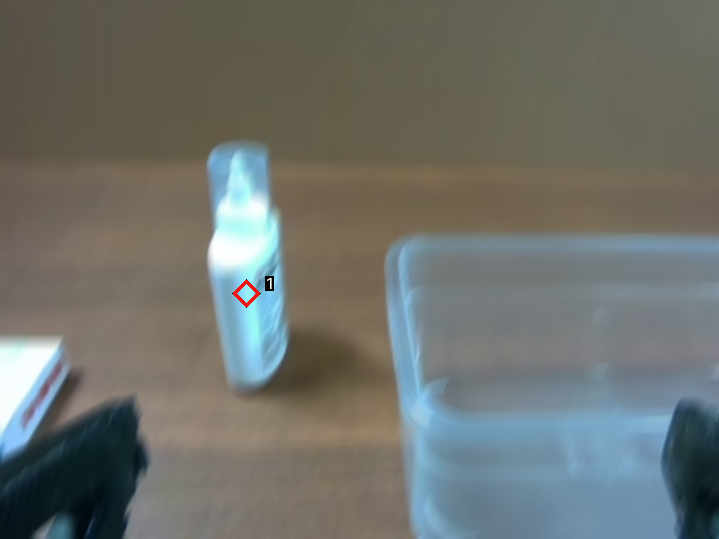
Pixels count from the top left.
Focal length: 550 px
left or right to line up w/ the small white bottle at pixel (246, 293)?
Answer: left
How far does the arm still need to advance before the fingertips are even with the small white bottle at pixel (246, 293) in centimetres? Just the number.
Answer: 17.7
